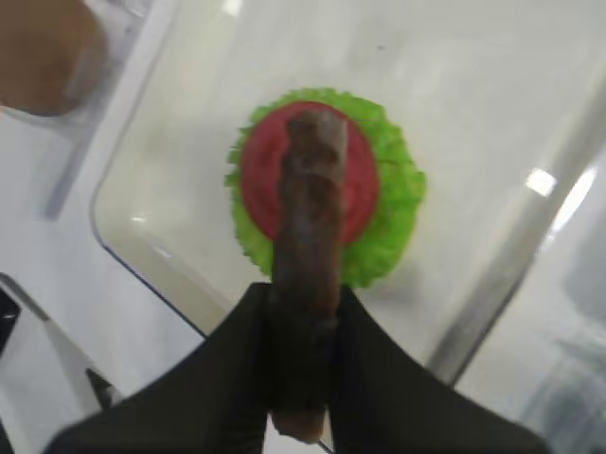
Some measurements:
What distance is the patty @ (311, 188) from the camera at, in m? 0.098 m
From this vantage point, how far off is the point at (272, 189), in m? 0.248 m
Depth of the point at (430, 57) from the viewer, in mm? 258 mm
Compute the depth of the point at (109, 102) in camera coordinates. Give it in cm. 35.6 cm
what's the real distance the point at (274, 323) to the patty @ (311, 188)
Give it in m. 0.031 m
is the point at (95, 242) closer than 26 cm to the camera no
